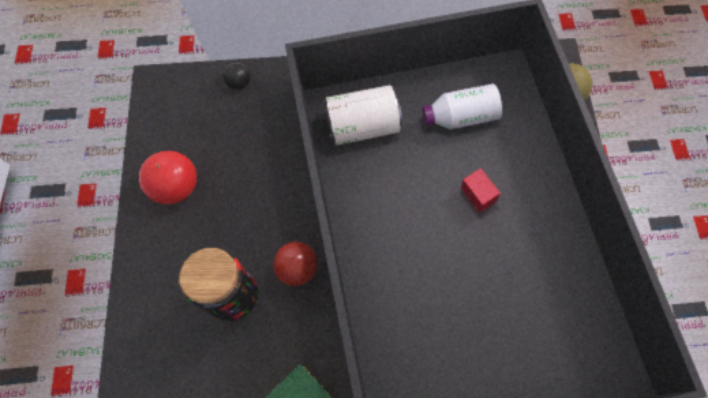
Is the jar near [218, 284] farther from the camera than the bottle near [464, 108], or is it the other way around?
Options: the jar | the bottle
the bottle

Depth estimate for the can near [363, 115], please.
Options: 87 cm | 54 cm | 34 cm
87 cm

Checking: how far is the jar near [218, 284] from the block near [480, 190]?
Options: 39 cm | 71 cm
39 cm

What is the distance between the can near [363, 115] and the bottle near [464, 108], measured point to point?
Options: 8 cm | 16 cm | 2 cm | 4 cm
16 cm

